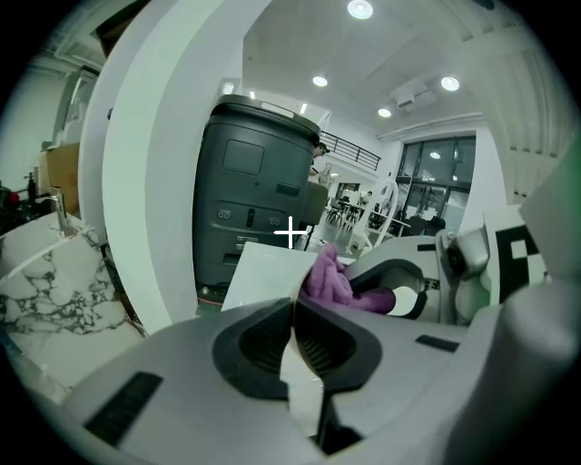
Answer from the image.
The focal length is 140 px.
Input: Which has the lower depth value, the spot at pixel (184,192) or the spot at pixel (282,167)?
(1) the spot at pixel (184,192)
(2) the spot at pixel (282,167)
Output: (1)
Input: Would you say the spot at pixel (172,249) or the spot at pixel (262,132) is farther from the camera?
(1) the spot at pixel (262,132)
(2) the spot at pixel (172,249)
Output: (1)
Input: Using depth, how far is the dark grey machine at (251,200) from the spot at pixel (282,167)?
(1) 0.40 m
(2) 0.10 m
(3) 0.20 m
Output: (3)
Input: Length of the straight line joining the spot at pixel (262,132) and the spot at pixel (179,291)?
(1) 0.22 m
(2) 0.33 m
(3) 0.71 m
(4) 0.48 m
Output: (3)
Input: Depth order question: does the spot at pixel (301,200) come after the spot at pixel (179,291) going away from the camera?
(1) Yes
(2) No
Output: (1)
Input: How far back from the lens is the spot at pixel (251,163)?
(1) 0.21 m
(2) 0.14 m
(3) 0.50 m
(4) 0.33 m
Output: (3)
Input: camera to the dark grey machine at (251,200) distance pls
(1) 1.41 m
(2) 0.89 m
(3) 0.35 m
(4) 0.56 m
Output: (4)
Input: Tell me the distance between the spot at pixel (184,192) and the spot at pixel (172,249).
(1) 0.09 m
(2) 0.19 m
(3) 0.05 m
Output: (2)
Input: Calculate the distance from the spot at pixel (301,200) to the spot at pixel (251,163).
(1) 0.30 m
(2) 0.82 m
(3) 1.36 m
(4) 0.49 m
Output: (1)
